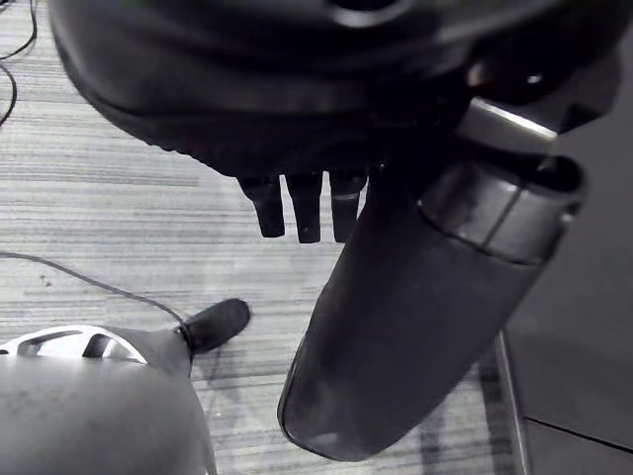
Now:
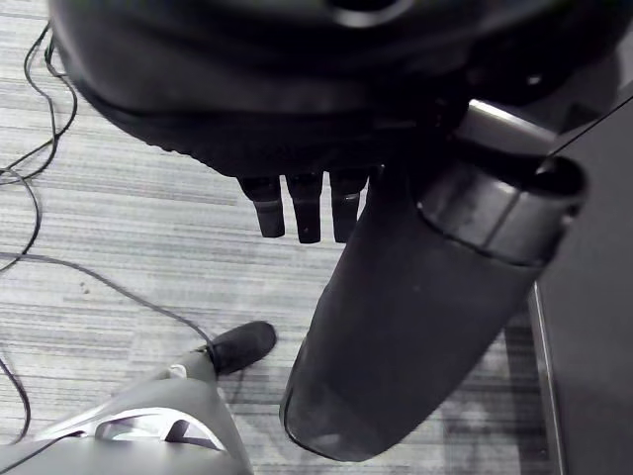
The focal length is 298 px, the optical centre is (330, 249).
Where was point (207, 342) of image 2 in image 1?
[180, 324]
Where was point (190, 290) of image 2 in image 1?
[158, 274]
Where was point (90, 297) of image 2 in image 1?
[53, 289]
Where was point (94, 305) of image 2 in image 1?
[58, 297]
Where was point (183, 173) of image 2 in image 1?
[138, 156]
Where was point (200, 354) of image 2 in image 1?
[172, 334]
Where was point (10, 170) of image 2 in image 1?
out of view
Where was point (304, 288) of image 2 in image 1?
[275, 264]
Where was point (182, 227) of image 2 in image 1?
[143, 211]
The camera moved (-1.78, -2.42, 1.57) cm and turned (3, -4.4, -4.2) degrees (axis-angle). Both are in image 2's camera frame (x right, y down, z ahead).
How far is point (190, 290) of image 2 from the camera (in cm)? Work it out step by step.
In image 1: (158, 274)
Lens distortion: small
Without the rotation = (158, 274) rotated by (-3, 4.4, 4.2) degrees = (185, 277)
Disparity in y = 277 - 290 = -13 px
Pixels from centre = 277 - 249 = 28 px
Depth = (focal length * move down - pixels from centre * move ahead) / disparity = (298 * (-2.42) - 28 * 1.57) / (-13) = (-721.16 - 43.96) / (-13) = -765.12 / (-13) = 58.9 cm
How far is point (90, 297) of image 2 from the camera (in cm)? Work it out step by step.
In image 1: (53, 289)
Lens distortion: small
Without the rotation = (53, 289) rotated by (-3, 4.4, 4.2) degrees = (89, 283)
Disparity in y = 283 - 297 = -14 px
Pixels from centre = 283 - 249 = 34 px
Depth = (focal length * move down - pixels from centre * move ahead) / disparity = (298 * (-2.42) - 34 * 1.57) / (-14) = (-721.16 - 53.38) / (-14) = -774.54 / (-14) = 55.3 cm
